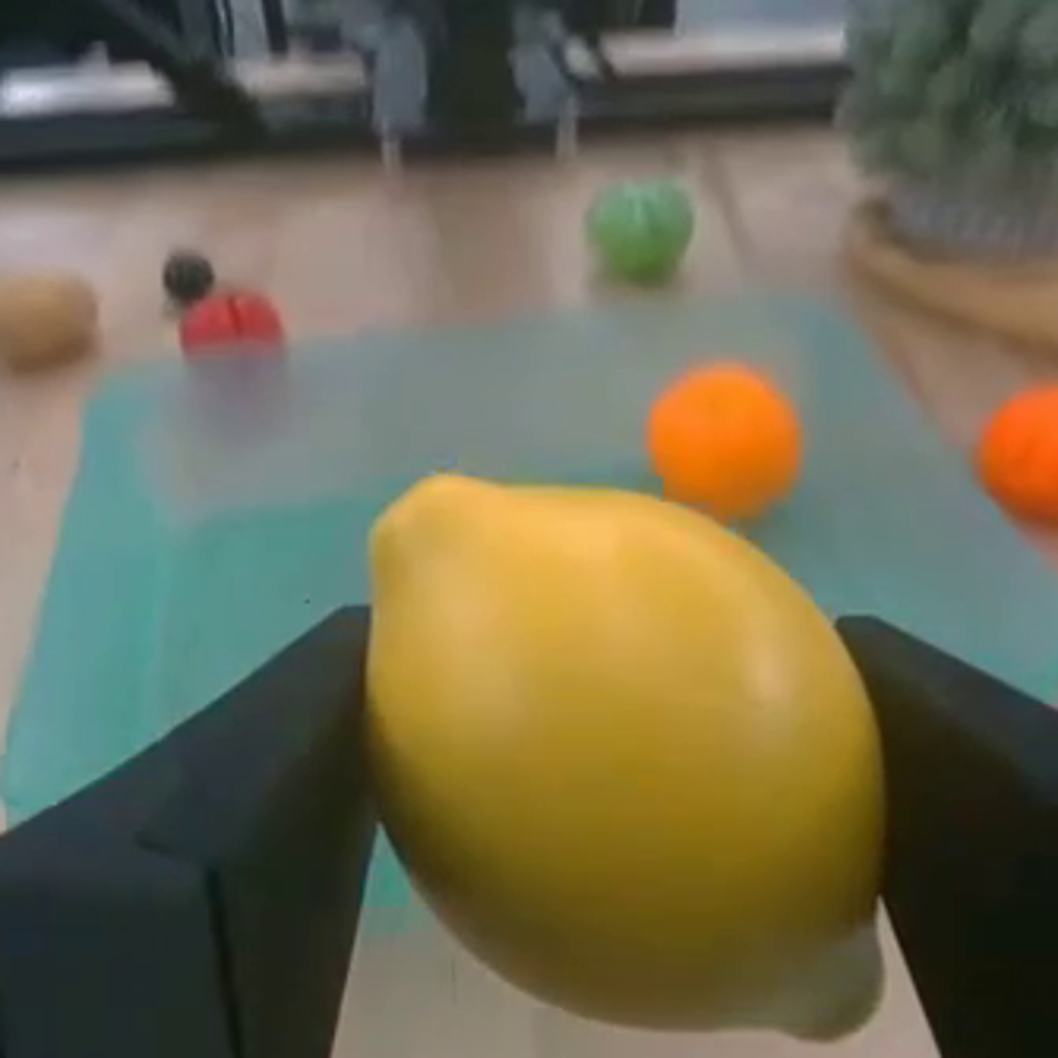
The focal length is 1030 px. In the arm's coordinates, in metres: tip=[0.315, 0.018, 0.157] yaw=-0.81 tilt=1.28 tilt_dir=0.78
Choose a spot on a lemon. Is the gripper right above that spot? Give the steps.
Lemon: pixel (623, 753)
Spot straight below the gripper: (607, 682)
Error right in the image ≈ -0.001 m
Error up in the image ≈ -0.026 m
Image right, in the arm's axes = (cos(yaw), sin(yaw)) = (cos(-0.81), sin(-0.81)) = (0.689, -0.724)
Image up, in the arm's axes = (-sin(yaw), cos(yaw)) = (0.724, 0.689)
Move = error right × image right + error up × image up = -0.001 × (0.689, -0.724) + (-0.026) × (0.724, 0.689) = (-0.020, -0.017) m
Goal = tip + move = (0.315, 0.018) + (-0.020, -0.017) = (0.295, 0.001) m
Distance to move = √((-0.020)² + (-0.017)²) = 0.026 m
Lined up (within 0.02 m)? 0.026 ≥ 0.02, so no
